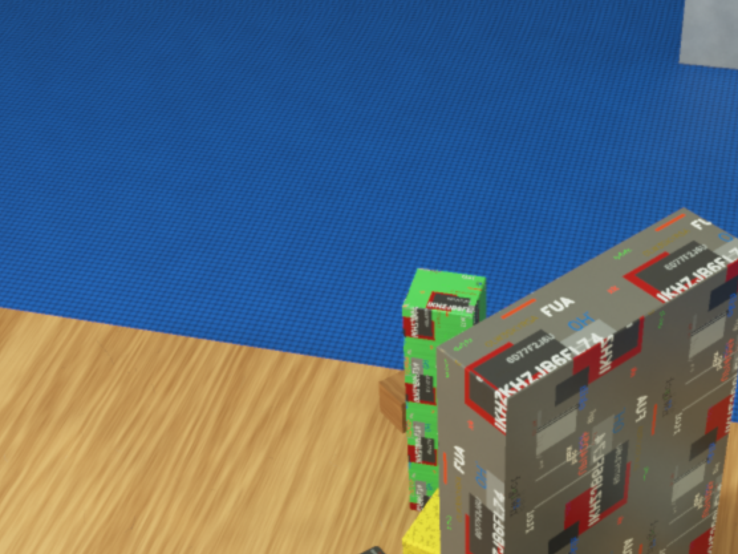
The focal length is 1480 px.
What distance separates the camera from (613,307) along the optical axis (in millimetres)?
793

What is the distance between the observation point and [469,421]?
0.780m

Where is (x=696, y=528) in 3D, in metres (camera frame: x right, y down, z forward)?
(0.211, 0.162, 0.952)

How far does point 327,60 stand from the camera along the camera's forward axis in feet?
9.150

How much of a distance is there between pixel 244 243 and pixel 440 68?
24.32 inches

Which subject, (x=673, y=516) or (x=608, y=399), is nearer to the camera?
(x=608, y=399)

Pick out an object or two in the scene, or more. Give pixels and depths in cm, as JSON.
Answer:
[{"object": "box", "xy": [595, 425], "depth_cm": 80.9}]

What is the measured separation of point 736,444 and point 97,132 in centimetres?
174.1

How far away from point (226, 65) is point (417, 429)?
187.0 cm

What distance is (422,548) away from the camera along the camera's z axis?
0.992m

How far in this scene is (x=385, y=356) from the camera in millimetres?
2118

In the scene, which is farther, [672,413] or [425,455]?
[425,455]

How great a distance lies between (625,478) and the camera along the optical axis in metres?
0.860

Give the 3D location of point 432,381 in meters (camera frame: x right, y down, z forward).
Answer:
(0.042, 0.070, 0.981)

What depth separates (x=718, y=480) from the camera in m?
0.940

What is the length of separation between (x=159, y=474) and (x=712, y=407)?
42.8 centimetres

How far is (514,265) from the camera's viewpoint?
7.455ft
